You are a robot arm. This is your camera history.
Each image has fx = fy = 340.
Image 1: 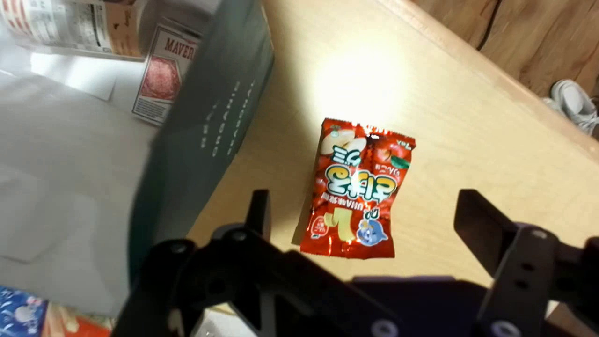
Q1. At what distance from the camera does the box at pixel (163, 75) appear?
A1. 0.337 m

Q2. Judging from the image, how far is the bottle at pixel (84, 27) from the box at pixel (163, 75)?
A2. 0.076 m

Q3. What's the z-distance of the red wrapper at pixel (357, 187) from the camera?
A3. 0.357 m

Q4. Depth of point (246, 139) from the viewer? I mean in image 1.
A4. 0.359 m

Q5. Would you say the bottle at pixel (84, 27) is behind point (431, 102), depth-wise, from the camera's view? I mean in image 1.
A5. Nope

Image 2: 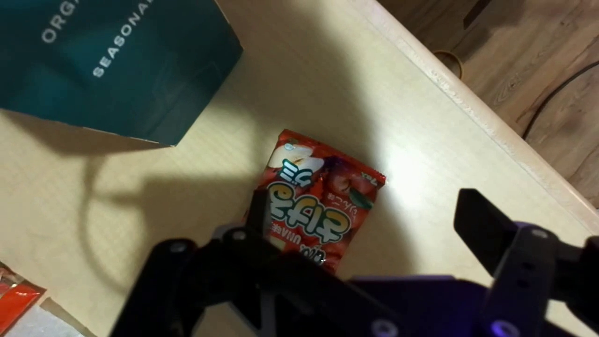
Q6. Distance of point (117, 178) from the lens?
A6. 0.315 m

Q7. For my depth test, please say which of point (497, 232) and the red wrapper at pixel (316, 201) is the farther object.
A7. The red wrapper at pixel (316, 201)

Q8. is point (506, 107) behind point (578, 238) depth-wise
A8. Yep

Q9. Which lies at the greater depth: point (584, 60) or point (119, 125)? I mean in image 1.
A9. Point (584, 60)

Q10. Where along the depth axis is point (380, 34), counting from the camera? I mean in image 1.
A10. 0.354 m

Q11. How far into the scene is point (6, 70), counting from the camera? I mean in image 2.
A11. 0.135 m

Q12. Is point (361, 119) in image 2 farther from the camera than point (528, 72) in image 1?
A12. Nope

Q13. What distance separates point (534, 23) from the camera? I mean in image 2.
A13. 1.106 m

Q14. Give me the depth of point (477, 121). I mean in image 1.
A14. 0.381 m

